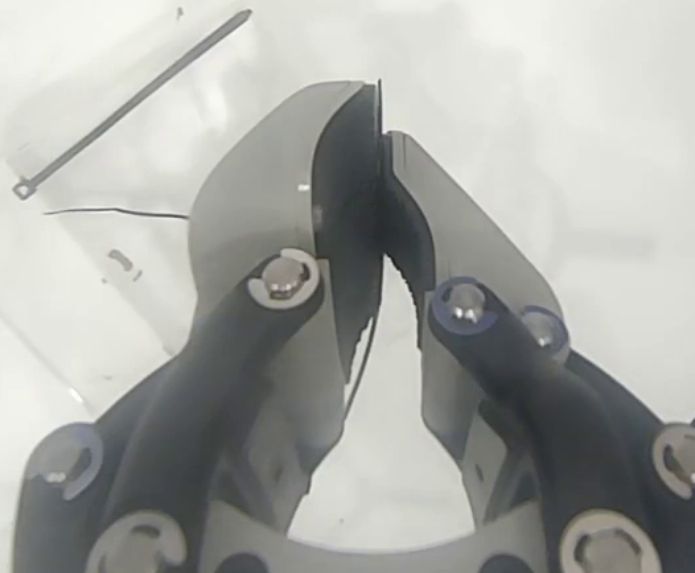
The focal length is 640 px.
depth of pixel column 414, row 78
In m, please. 0.176
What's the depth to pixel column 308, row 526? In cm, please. 25.5
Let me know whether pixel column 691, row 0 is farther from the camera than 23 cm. no
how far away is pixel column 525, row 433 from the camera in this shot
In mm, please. 79
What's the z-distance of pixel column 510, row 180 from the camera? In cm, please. 19.3
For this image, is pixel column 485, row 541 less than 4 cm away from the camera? no
